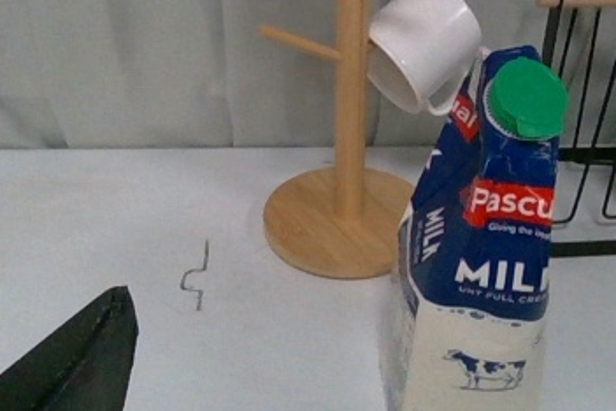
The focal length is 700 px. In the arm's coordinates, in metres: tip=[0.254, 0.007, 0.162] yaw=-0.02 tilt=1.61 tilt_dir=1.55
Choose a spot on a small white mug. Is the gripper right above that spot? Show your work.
Small white mug: pixel (425, 36)
Spot straight below the gripper: below the image
Error right in the image ≈ 0.048 m
Error up in the image ≈ 0.356 m
Image right, in the arm's axes = (cos(yaw), sin(yaw)) = (cos(-0.02), sin(-0.02)) = (1.000, -0.020)
Image up, in the arm's axes = (-sin(yaw), cos(yaw)) = (0.020, 1.000)
Move = error right * image right + error up * image up = 0.048 * (1.000, -0.020) + 0.356 * (0.020, 1.000) = (0.055, 0.355) m
Target = tip + move = (0.254, 0.007) + (0.055, 0.355) = (0.309, 0.362) m
Distance to move = sqrt(0.055^2 + 0.355^2) = 0.359 m
Lined up (within 0.02 m)? 0.359 >= 0.02, so no
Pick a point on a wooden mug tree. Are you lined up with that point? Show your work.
Wooden mug tree: pixel (332, 220)
Spot straight below the gripper: below the image
Error right in the image ≈ -0.008 m
Error up in the image ≈ 0.354 m
Image right, in the arm's axes = (cos(yaw), sin(yaw)) = (cos(-0.02), sin(-0.02)) = (1.000, -0.020)
Image up, in the arm's axes = (-sin(yaw), cos(yaw)) = (0.020, 1.000)
Move = error right * image right + error up * image up = -0.008 * (1.000, -0.020) + 0.354 * (0.020, 1.000) = (-0.001, 0.354) m
Target = tip + move = (0.254, 0.007) + (-0.001, 0.354) = (0.253, 0.361) m
Distance to move = sqrt((-0.001)^2 + 0.354^2) = 0.354 m
Lined up (within 0.02 m)? 0.354 >= 0.02, so no
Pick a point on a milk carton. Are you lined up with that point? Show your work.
Milk carton: pixel (469, 299)
Spot straight below the gripper: below the image
Error right in the image ≈ 0.049 m
Error up in the image ≈ 0.153 m
Image right, in the arm's axes = (cos(yaw), sin(yaw)) = (cos(-0.02), sin(-0.02)) = (1.000, -0.020)
Image up, in the arm's axes = (-sin(yaw), cos(yaw)) = (0.020, 1.000)
Move = error right * image right + error up * image up = 0.049 * (1.000, -0.020) + 0.153 * (0.020, 1.000) = (0.052, 0.152) m
Target = tip + move = (0.254, 0.007) + (0.052, 0.152) = (0.306, 0.159) m
Distance to move = sqrt(0.052^2 + 0.152^2) = 0.161 m
Lined up (within 0.02 m)? 0.161 >= 0.02, so no
